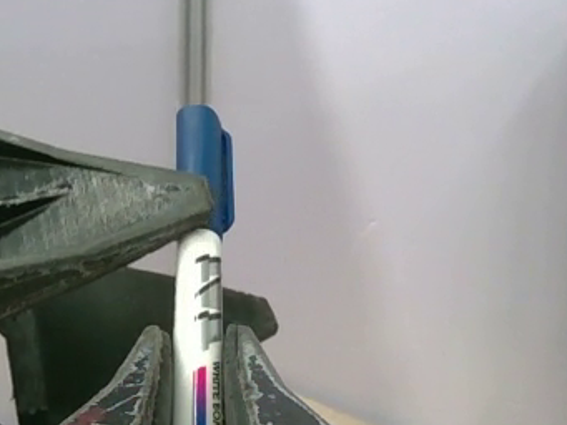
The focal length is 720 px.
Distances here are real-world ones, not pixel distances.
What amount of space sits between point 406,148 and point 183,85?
309 millimetres

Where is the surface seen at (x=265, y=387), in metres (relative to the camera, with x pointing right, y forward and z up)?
(-0.003, 0.104, -0.026)

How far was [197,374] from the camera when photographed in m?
0.12

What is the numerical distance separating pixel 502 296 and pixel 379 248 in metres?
0.15

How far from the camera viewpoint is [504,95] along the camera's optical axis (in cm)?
74.9

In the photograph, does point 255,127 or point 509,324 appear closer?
point 509,324

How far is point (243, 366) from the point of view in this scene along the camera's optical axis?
11.2 cm

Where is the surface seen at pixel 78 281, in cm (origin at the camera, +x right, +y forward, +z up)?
(-4.6, 15.7, -1.6)

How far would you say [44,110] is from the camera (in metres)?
0.78

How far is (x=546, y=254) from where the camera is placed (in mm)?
753

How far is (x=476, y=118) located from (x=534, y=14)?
11.4 centimetres

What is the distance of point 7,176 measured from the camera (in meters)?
0.17

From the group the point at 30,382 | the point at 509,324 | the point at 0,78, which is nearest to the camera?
the point at 30,382

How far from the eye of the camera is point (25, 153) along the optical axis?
0.17m

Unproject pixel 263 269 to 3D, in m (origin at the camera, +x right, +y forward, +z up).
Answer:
(-0.029, 0.967, -0.078)

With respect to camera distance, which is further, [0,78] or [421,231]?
[421,231]

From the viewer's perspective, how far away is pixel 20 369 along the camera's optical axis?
8.24 inches

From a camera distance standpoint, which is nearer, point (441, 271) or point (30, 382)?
point (30, 382)

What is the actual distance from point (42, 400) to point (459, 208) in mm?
651

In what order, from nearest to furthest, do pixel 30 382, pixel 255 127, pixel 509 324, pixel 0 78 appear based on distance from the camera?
pixel 30 382
pixel 0 78
pixel 509 324
pixel 255 127

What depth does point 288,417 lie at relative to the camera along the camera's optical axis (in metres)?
0.09

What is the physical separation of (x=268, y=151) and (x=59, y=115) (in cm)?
26.8

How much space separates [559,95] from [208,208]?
25.07 inches
